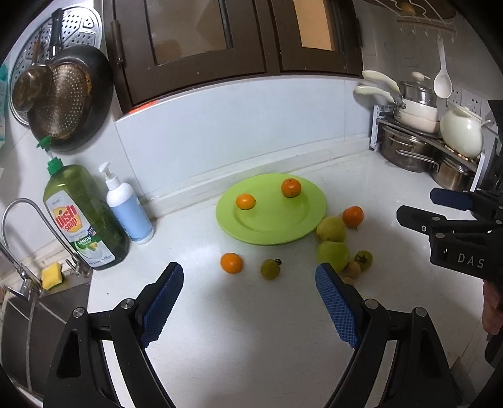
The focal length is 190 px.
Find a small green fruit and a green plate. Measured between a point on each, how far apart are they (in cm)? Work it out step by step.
Small green fruit: pixel (270, 269), depth ≈ 26.1 cm
Green plate: pixel (270, 231), depth ≈ 33.7 cm
Difference in the image plane ≈ 4.8 cm
Depth difference = 33.7 − 26.1 = 7.6 cm
Distance = √(difference in the image plane² + depth difference²) = √(4.8² + 7.6²) = 9.0 cm
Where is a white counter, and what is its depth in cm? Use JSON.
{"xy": [251, 330], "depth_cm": 21.5}
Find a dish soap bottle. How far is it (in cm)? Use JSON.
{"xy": [85, 220], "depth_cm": 25.0}
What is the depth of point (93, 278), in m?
0.303
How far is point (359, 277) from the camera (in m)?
0.242
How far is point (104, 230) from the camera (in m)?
0.289
